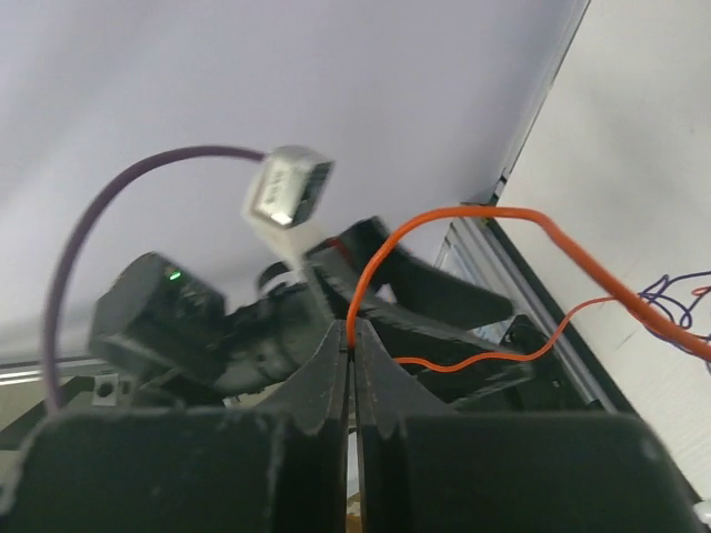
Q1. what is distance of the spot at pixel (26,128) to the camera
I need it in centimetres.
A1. roughly 44.5cm

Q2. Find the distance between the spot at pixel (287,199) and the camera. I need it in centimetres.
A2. roughly 24.8cm

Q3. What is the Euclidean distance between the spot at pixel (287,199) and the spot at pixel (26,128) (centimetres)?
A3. roughly 37.8cm

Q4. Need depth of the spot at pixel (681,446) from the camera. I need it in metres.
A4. roughly 0.364m

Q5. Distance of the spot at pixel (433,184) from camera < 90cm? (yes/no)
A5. yes

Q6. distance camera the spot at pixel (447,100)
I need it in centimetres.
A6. roughly 54.9cm

